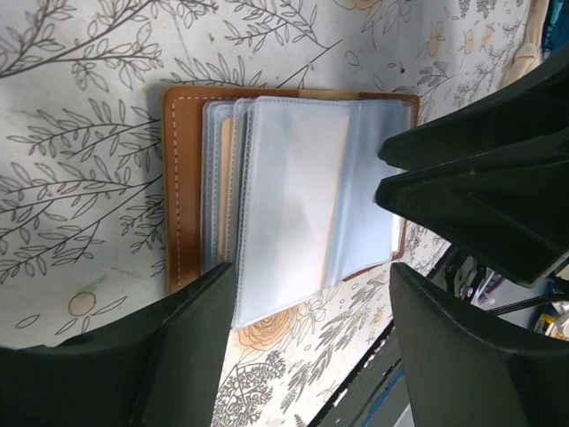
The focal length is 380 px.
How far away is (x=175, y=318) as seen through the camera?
9.0 cm

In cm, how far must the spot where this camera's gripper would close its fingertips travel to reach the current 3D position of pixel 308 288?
4.3

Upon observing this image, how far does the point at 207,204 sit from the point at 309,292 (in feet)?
0.25

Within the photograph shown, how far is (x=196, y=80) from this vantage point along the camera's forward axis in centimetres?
13.4

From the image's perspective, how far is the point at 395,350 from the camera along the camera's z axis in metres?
0.31

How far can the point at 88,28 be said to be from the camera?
110 millimetres

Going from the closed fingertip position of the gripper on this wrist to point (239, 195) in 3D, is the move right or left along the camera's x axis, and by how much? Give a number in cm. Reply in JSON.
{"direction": "left", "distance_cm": 2.8}

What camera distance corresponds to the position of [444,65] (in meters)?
0.24

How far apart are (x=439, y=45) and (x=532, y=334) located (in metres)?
0.20

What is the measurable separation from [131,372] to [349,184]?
14.0cm

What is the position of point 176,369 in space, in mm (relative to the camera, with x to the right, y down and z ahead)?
(-24, 35, 87)

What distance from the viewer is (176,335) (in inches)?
3.43

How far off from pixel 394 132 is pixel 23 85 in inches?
6.35

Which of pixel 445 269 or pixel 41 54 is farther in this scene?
pixel 445 269

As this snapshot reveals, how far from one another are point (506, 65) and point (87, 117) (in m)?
0.32

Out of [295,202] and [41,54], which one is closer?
[41,54]

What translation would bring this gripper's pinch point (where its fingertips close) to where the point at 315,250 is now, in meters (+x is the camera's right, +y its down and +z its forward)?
(0.003, -0.003, 0.035)

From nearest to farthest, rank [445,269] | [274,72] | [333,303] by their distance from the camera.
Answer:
[274,72], [333,303], [445,269]

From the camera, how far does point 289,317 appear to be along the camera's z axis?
0.671ft

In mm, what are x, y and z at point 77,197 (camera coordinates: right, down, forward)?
(-62, -5, 120)

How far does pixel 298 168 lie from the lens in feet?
0.53

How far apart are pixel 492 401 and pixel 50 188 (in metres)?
0.12

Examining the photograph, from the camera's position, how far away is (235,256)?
0.15m

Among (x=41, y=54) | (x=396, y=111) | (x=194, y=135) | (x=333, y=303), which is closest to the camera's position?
(x=41, y=54)

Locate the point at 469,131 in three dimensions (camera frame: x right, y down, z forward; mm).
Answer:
(91, -40, 180)

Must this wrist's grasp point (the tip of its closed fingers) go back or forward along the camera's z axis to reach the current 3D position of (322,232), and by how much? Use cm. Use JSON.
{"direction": "forward", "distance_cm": 3.5}

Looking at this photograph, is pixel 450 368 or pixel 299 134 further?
pixel 299 134
